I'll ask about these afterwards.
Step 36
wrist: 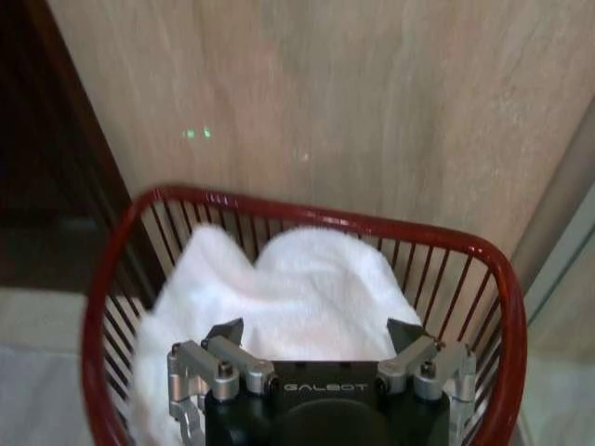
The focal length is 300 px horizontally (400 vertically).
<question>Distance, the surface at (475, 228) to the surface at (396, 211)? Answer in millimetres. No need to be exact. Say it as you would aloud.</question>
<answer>eighty-eight millimetres</answer>
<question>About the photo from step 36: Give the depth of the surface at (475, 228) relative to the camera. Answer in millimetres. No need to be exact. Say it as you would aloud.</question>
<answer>three hundred thirty-one millimetres</answer>
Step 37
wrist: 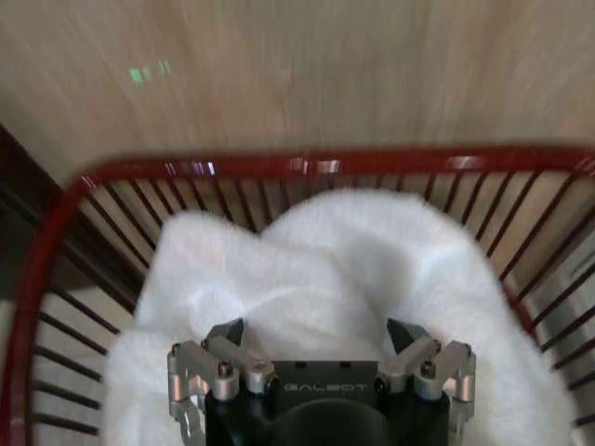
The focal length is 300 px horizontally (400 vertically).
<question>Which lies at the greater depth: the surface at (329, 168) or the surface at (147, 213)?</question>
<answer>the surface at (147, 213)</answer>
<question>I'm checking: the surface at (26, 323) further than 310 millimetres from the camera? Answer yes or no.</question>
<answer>no</answer>
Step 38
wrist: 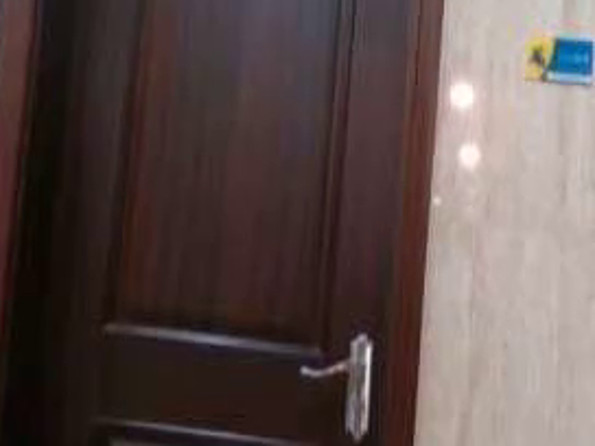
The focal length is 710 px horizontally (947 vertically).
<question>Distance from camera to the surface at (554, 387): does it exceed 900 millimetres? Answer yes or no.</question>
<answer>yes</answer>
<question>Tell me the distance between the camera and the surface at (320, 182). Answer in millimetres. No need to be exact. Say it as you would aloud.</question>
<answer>one thousand three hundred fifty-four millimetres</answer>
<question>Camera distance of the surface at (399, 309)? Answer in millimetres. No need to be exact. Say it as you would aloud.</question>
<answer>one thousand one hundred eighty-nine millimetres</answer>
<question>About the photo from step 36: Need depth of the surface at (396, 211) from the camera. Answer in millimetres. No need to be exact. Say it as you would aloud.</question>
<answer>three hundred thirty-one millimetres</answer>
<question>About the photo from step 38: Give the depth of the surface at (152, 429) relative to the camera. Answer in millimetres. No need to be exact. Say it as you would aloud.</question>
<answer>one thousand three hundred seventy-nine millimetres</answer>
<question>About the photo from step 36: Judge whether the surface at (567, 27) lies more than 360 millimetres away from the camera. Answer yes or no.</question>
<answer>no</answer>
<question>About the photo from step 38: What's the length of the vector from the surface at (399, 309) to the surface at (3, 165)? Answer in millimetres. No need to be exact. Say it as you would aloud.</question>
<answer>seven hundred eighteen millimetres</answer>
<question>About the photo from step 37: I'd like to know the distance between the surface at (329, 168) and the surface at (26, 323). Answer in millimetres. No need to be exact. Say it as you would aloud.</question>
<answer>two hundred ten millimetres</answer>
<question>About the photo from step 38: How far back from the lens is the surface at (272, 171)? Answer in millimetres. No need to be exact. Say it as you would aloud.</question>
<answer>one thousand three hundred eighty millimetres</answer>
